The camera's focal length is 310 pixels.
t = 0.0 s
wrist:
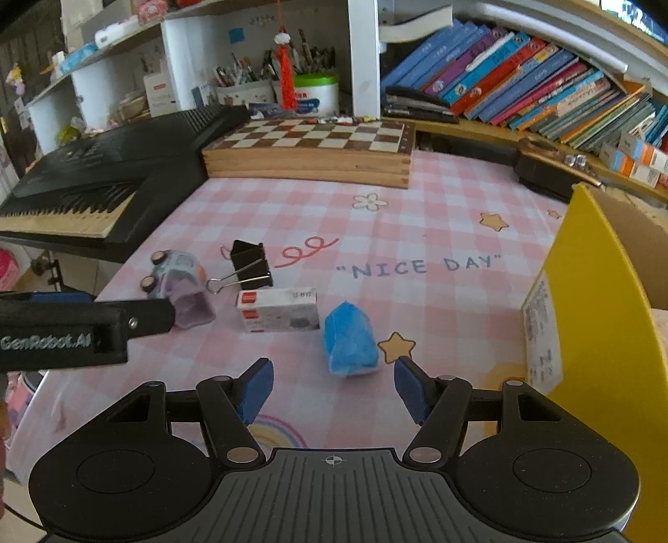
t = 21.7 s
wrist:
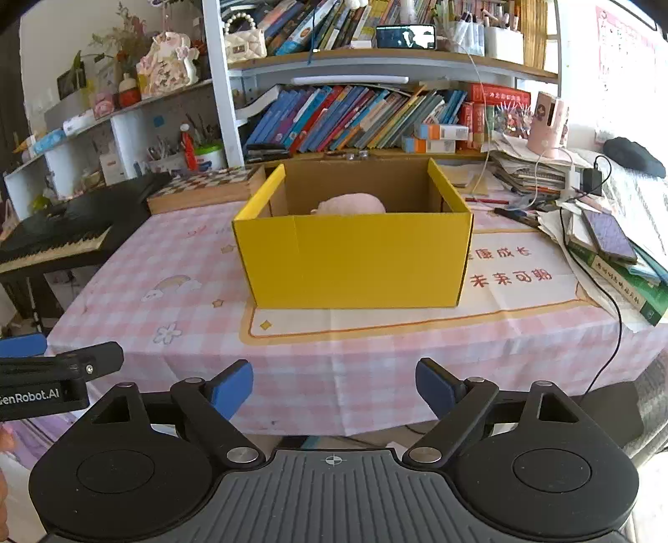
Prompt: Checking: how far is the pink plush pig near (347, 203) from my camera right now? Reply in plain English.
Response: Maybe 422 mm.

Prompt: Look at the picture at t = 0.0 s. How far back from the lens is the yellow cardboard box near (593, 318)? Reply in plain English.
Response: About 110 mm.

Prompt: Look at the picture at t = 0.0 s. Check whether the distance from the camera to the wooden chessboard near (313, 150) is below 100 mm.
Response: no

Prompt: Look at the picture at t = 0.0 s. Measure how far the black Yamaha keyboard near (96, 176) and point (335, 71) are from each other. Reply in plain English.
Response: That's roughly 526 mm.

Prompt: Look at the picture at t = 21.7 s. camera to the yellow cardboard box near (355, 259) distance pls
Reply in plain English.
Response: Somewhere near 310 mm.

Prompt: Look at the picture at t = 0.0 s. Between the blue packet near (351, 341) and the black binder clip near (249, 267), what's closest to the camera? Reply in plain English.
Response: The blue packet is nearer.

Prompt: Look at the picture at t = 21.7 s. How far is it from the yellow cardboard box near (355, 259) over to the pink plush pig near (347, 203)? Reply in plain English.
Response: Somewhere around 143 mm.

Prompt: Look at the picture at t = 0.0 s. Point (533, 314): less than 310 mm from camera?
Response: yes

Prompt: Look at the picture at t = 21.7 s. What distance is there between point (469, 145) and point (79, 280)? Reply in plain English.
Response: About 1551 mm.

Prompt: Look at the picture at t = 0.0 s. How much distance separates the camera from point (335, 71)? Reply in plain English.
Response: It's 550 mm away.

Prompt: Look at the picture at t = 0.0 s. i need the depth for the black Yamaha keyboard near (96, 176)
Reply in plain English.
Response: Depth: 426 mm.

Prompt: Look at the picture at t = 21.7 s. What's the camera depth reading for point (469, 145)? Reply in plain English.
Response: That's 767 mm.

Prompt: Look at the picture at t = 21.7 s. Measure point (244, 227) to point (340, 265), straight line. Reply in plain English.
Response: roughly 104 mm

